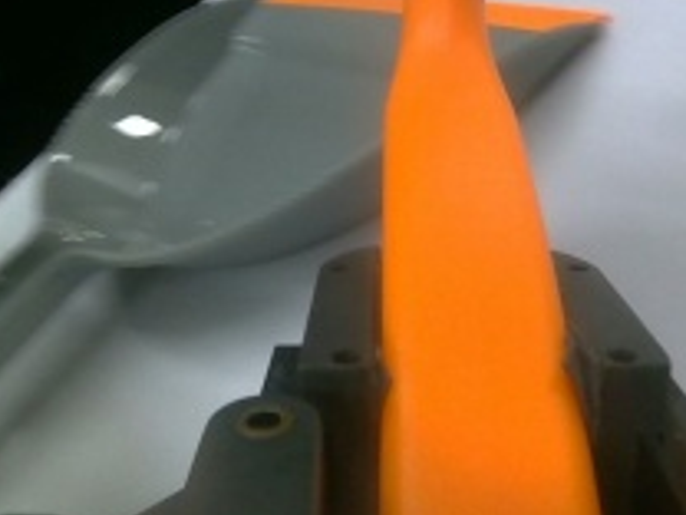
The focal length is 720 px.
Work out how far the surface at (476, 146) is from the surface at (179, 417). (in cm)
13.5 cm
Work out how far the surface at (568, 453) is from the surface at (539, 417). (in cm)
0.5 cm
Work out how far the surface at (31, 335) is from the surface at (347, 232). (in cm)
9.6 cm
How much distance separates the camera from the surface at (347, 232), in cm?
20.6 cm
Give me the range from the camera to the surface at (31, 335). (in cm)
21.2 cm
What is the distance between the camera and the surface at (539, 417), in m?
0.072 m
